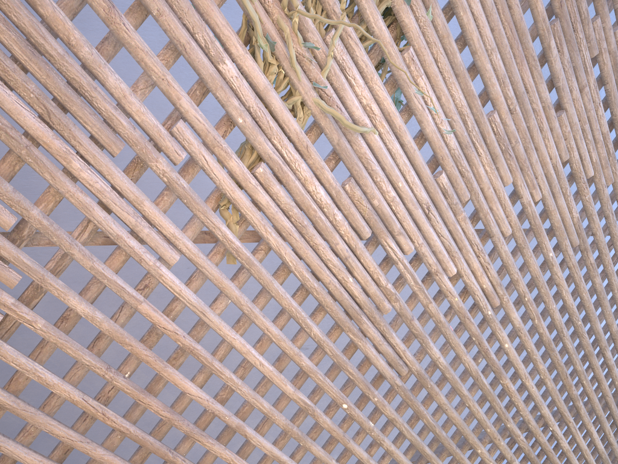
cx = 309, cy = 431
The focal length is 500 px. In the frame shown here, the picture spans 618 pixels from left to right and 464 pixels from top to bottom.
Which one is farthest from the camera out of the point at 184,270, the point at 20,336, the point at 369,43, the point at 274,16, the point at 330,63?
the point at 184,270

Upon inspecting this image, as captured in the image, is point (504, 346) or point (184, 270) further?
point (184, 270)

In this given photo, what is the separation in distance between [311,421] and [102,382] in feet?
3.98

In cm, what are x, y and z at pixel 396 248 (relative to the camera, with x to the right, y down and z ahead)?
(24, -49, 134)

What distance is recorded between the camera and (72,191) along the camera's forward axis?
0.91 m

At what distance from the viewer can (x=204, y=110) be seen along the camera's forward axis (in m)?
2.24

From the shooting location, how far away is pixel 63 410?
2.43 metres

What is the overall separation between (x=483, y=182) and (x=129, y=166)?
0.98 m

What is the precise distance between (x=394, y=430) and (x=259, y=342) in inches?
87.1

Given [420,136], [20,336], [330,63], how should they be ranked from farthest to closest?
1. [20,336]
2. [420,136]
3. [330,63]

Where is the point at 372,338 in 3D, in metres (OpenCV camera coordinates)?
(0.18, -0.26, 1.40)

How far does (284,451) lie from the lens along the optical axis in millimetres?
3056

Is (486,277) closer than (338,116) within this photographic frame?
No

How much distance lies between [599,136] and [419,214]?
0.80 m

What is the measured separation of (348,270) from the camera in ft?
4.30

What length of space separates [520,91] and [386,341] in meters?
0.78

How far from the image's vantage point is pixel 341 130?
1.16 m

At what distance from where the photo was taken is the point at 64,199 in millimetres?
2136

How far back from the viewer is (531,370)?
1972 millimetres

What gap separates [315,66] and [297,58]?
0.04 metres

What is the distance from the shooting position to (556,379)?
6.78 feet

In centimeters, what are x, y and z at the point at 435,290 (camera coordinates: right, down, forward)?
(79, -89, 312)

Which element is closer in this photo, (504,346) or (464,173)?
(464,173)
